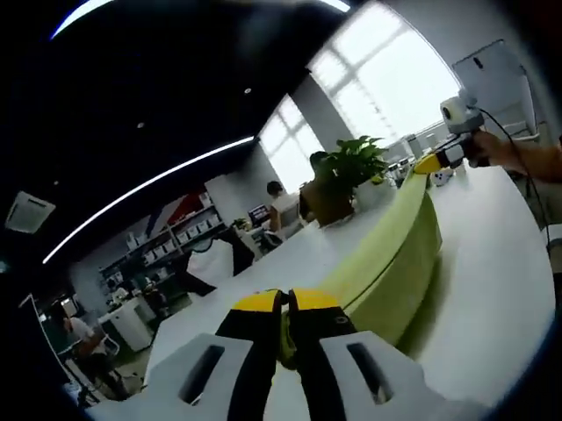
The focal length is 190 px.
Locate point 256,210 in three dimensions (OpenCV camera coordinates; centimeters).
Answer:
(-57.4, 3.9, 347.1)

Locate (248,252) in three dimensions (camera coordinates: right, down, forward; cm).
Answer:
(-23.0, 26.6, 107.3)

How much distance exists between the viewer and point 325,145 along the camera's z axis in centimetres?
292.3

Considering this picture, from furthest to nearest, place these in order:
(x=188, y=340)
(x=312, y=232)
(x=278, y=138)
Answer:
(x=278, y=138) → (x=312, y=232) → (x=188, y=340)

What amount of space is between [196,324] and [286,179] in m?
3.963

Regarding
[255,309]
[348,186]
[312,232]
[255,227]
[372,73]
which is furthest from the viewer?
[255,227]

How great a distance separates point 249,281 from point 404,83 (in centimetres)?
250.5

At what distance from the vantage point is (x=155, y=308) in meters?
2.794

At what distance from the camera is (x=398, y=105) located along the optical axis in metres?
1.733

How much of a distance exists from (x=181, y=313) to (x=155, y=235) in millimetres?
4575

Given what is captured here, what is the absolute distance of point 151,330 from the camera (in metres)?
2.108

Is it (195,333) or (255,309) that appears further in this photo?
(195,333)

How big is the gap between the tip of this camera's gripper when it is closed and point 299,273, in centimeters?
51.4

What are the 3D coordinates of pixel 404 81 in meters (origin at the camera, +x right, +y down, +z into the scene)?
(1.400, -1.516, 1.475)

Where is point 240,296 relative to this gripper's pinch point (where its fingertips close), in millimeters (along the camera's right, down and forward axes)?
(-178, 292, 513)

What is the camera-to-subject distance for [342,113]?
240.8 centimetres

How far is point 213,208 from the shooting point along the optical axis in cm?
491.7

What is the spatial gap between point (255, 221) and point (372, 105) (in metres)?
2.800

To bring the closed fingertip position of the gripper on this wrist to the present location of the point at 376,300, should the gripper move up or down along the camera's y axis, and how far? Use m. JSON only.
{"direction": "down", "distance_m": 0.022}

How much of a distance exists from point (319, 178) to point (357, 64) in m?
2.099

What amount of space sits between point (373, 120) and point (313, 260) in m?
2.293

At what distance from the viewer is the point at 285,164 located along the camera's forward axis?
161.18 inches

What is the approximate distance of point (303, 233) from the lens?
1.103m

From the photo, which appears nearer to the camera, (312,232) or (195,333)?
(195,333)

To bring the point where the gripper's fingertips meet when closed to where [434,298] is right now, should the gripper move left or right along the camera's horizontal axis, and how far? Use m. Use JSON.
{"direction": "right", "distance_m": 0.235}

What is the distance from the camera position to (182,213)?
4585 millimetres
